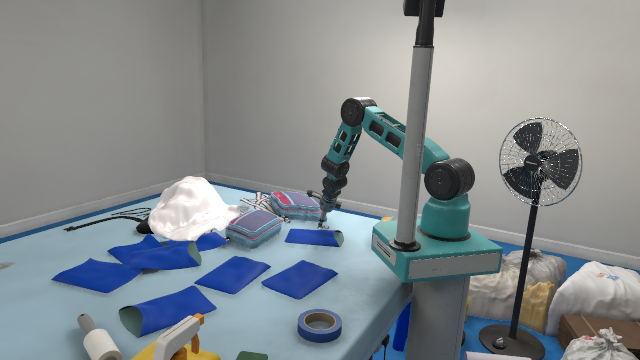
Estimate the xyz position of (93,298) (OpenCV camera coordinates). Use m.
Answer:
(-0.626, 0.327, 1.218)

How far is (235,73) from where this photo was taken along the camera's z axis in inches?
188.19

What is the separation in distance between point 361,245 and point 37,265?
108.3 centimetres

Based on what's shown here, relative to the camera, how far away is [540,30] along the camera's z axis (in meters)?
3.319

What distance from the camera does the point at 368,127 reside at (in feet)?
4.759

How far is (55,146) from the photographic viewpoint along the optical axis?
12.038 ft

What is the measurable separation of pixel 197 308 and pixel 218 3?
4.244 meters

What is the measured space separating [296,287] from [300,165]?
10.963 feet

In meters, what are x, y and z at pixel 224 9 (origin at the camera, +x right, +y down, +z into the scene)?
(-1.014, -1.811, 4.682)

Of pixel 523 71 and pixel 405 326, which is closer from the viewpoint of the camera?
pixel 405 326

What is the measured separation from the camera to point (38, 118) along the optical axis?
11.533 feet

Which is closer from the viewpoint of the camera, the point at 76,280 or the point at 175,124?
the point at 76,280

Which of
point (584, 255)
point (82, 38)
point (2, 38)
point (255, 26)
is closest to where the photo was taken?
point (2, 38)

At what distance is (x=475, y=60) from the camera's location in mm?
3582

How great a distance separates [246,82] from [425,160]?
3718 mm

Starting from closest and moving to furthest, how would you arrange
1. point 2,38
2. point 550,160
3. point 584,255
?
point 550,160 → point 2,38 → point 584,255

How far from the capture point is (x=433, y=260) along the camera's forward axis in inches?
47.32

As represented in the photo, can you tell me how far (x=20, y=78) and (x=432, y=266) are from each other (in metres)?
3.511

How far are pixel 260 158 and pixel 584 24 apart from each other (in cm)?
318.2

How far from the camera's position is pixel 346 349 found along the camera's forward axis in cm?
104.5

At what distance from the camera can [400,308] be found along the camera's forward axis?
1.402 meters

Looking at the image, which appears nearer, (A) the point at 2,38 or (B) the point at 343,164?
(B) the point at 343,164

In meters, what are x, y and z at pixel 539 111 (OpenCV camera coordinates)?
(1.708, -0.533, 3.431)
